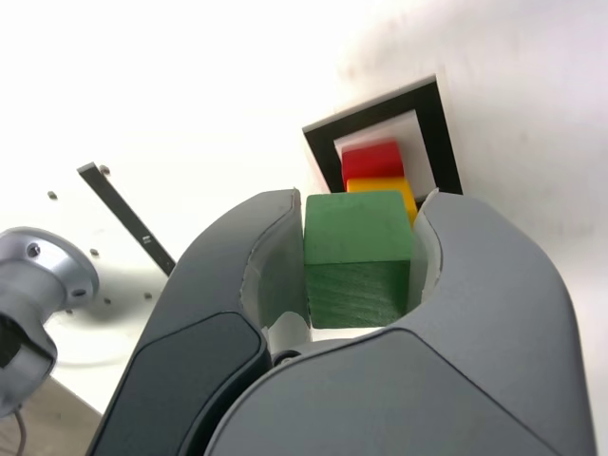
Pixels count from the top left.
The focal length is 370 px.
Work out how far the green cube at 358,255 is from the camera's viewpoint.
Approximately 4.4 in.
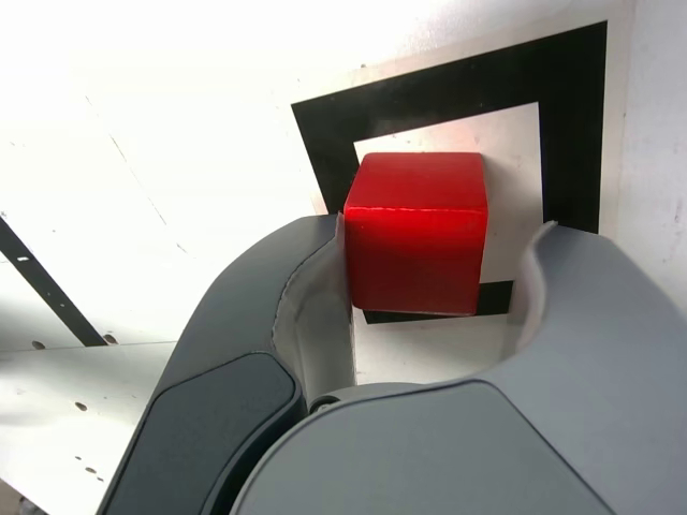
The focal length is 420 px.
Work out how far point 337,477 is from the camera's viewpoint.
Approximately 2.1 in.
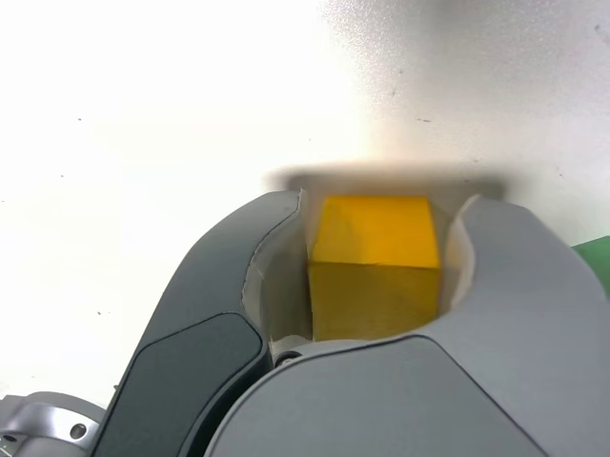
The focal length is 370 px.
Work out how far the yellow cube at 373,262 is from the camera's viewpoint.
Approximately 4.4 in.
